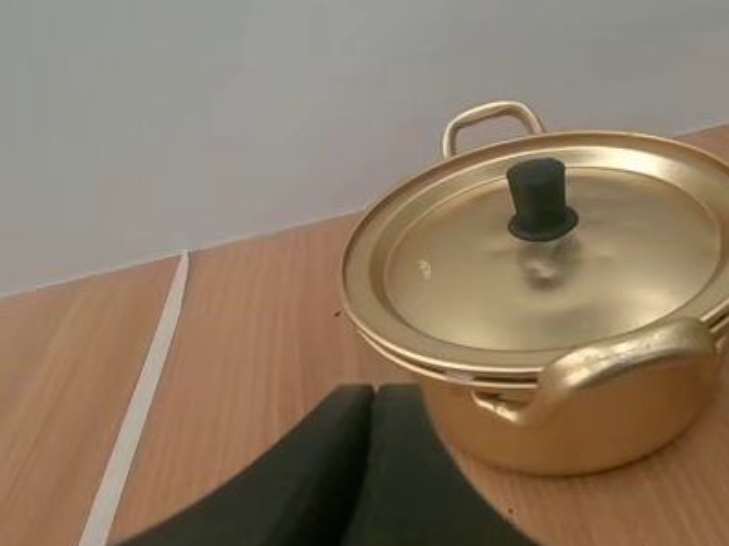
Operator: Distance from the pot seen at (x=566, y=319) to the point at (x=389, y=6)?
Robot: 27.0 centimetres
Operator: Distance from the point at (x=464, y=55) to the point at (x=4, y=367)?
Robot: 34.1 centimetres
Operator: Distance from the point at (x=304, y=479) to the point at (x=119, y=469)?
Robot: 29.0 centimetres
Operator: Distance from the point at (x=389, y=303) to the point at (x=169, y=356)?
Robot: 18.9 centimetres
